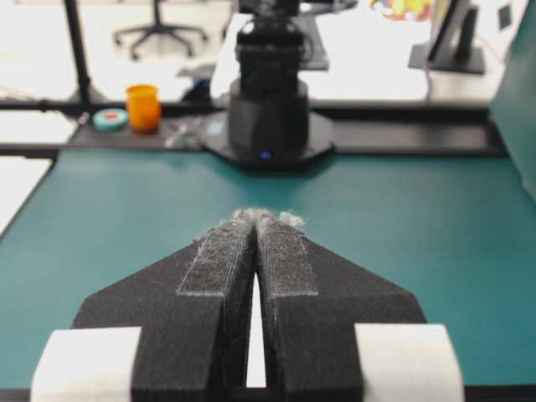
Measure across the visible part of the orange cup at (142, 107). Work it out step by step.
Actual span ≈ 5.1 cm
Edges: (127, 109), (160, 105)
Apparent span = √((160 − 127)² + (109 − 105)²) = 33 px
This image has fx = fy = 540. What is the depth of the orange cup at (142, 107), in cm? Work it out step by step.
Depth = focal length × actual span / apparent span = 540 × 5.1 / 33 = 83.5 cm
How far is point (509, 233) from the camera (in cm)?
65.6
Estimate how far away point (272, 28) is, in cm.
72.8
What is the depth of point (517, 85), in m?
0.786
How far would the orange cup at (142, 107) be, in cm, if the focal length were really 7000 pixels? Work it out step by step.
Depth = focal length × actual span / apparent span = 7000 × 5.1 / 33 = 1081.8 cm
